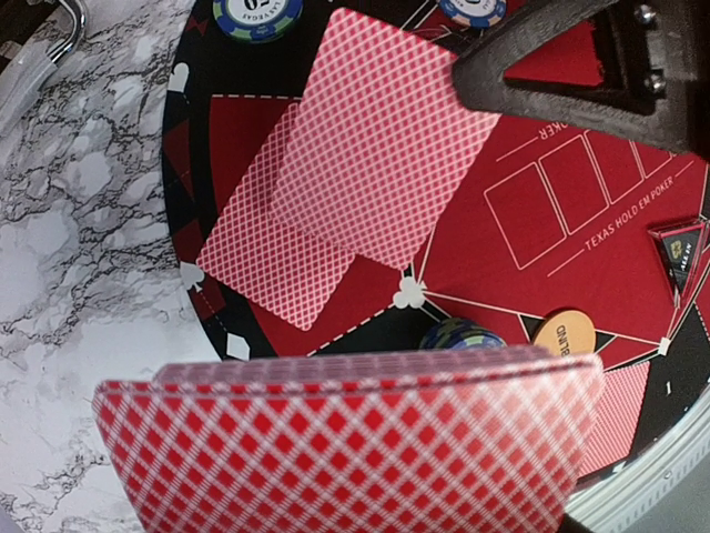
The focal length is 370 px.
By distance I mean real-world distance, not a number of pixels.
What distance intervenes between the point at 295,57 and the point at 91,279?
0.152 m

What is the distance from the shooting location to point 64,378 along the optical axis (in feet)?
0.555

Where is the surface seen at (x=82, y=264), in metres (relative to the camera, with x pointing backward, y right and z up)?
(-0.159, -0.147, 0.005)

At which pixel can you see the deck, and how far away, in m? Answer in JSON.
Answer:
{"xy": [355, 445], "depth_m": 0.037}

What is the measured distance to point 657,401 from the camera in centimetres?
22.1

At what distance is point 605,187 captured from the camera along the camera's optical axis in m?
0.182

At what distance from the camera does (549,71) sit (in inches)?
6.51

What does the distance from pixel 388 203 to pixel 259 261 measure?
7.0 cm

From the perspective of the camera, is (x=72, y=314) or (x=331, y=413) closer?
(x=331, y=413)

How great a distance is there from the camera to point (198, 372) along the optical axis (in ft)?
0.130

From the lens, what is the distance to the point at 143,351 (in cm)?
17.2

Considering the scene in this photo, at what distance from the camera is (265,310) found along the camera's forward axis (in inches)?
6.82

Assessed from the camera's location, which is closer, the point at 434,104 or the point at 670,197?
the point at 434,104

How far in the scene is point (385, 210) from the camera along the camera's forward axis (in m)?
0.132

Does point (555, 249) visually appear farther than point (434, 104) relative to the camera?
Yes

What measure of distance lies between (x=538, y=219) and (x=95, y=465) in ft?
1.016

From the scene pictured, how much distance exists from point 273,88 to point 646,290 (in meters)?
0.252

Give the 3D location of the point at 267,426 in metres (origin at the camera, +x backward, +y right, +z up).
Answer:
(-0.036, -0.010, -0.016)
